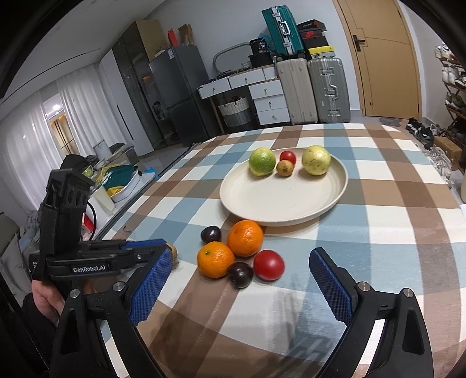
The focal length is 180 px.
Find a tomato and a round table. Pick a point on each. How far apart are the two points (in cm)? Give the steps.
Tomato: at (268, 265), depth ≈ 15.6 cm
Round table: at (393, 233), depth ≈ 15.1 cm
Difference across the image ≈ 15.5 cm
Depth difference = 15.6 − 15.1 = 0.5 cm
Total distance = √(difference across the image² + depth difference²) = √(15.5² + 0.5²) = 15.5 cm
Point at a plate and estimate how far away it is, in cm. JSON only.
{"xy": [284, 189], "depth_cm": 27.3}
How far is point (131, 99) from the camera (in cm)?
225.3
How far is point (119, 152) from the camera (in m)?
1.166
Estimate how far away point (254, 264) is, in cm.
16.7
